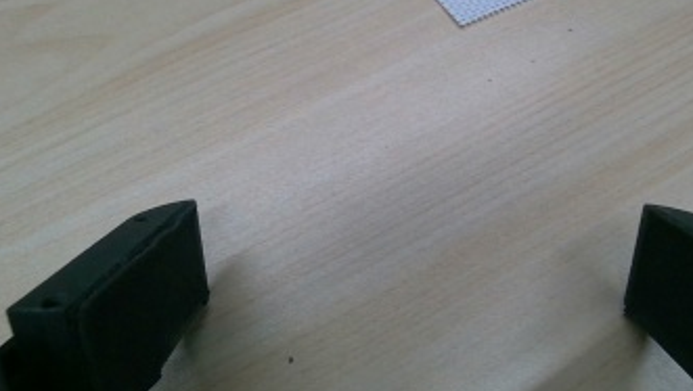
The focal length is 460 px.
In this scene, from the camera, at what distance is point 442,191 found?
0.351 ft

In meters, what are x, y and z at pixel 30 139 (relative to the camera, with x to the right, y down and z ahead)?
(-0.080, -0.014, 0.120)

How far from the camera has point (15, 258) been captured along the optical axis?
10.7cm

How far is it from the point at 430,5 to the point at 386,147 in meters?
0.05

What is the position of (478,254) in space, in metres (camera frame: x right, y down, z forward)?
(0.030, 0.013, 0.100)

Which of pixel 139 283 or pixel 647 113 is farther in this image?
pixel 647 113

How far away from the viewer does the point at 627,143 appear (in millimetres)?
110

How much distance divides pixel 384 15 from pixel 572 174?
0.07m

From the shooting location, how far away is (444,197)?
0.11m

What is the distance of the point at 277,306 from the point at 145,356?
0.107 ft

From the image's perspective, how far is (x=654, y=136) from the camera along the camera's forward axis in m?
0.11

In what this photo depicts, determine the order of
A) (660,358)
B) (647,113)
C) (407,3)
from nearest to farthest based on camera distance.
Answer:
(660,358)
(647,113)
(407,3)

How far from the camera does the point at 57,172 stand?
116mm

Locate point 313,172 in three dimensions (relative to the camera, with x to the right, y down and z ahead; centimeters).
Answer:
(-0.8, -0.6, 11.1)

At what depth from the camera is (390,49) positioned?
4.97 inches

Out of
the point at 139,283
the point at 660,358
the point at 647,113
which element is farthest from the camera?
the point at 647,113

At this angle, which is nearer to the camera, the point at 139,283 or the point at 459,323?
the point at 139,283

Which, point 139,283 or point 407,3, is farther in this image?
point 407,3

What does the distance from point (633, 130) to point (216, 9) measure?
0.394ft

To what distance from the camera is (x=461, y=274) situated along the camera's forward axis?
9.8cm

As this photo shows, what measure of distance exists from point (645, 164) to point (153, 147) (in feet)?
0.40

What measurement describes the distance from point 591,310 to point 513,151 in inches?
1.61

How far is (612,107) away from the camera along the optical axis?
114mm
